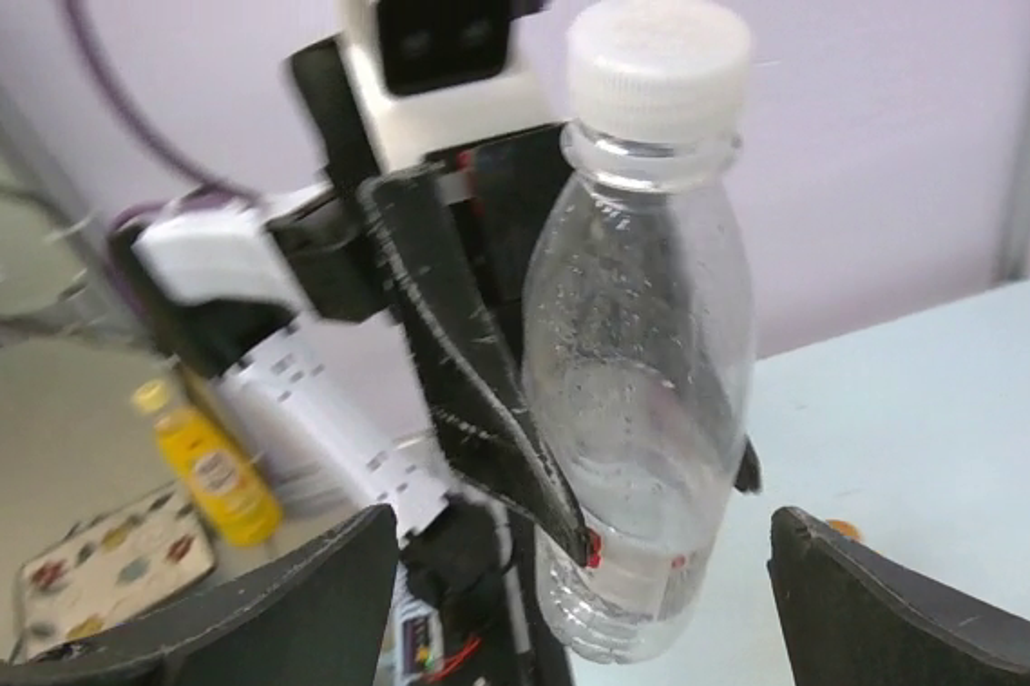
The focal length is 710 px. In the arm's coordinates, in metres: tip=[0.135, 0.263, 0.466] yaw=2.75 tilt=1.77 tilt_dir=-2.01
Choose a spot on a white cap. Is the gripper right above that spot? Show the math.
White cap: at (658, 67)
Going straight down, the gripper lands: below the picture
Offset right in the picture ≈ 0.029 m
Offset up in the picture ≈ 0.023 m
Picture right, in the arm's axes = (cos(yaw), sin(yaw)) = (cos(2.75), sin(2.75)) = (-0.924, 0.382)
Picture up, in the arm's axes = (-sin(yaw), cos(yaw)) = (-0.382, -0.924)
Move = offset right · picture right + offset up · picture up = 0.029 · (-0.924, 0.382) + 0.023 · (-0.382, -0.924) = (-0.036, -0.010) m
New position = tip + move = (0.135, 0.263) + (-0.036, -0.010) = (0.099, 0.253) m
Length of the move = √((-0.036)² + (-0.010)²) = 0.037 m
Lined up (within 0.02 m)? 0.037 ≥ 0.02, so no
